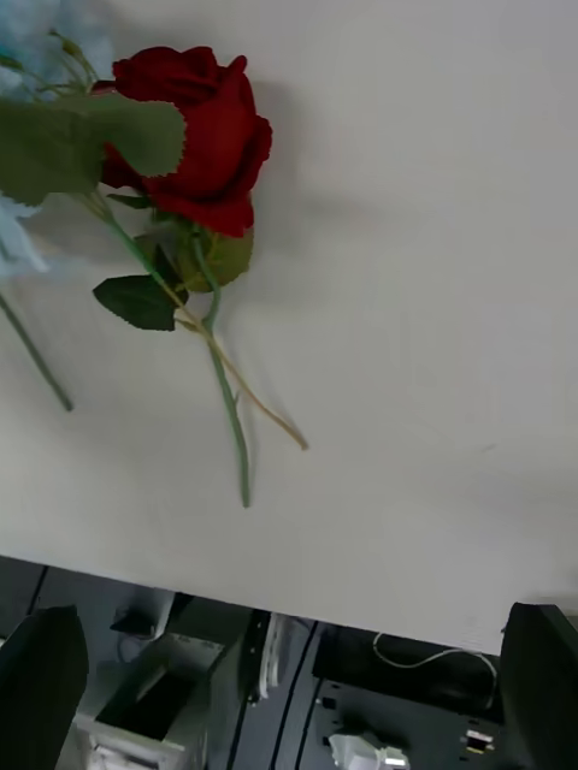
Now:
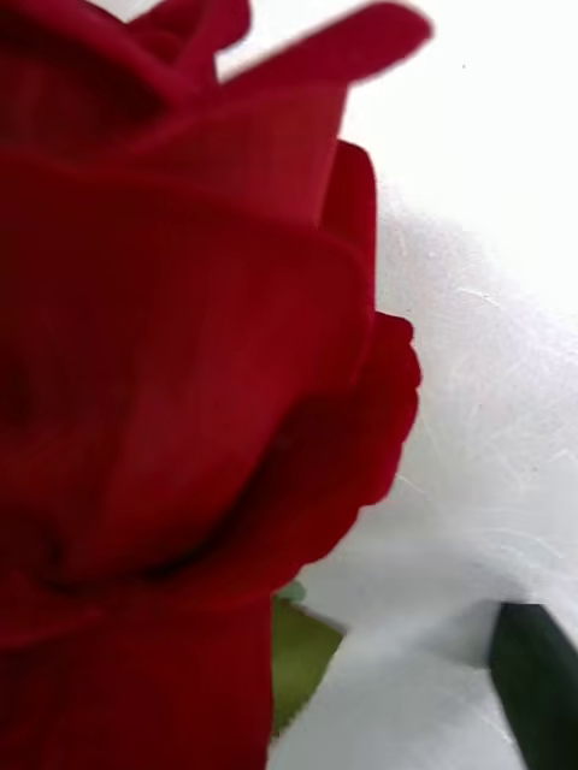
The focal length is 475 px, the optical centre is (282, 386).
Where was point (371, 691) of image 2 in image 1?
[242, 328]
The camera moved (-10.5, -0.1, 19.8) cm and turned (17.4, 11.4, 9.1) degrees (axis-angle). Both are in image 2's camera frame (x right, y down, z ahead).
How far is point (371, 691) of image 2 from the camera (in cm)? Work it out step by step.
Same point in image 1: (242, 328)
Lens distortion: small
With the camera's turn undone = (242, 328) rotated by (-17.4, -11.4, -9.1) degrees = (145, 489)
Parallax in x = 145 - 371 = -226 px
Pixels from centre = 145 - 282 = -137 px
Depth = (focal length · move right - pixels from centre · move ahead) / parallax = (475 · (-10.5) - (-137) · 19.8) / (-226) = (-4987.5 - (-2712.6)) / (-226) = -2274.9 / (-226) = 10.1 cm
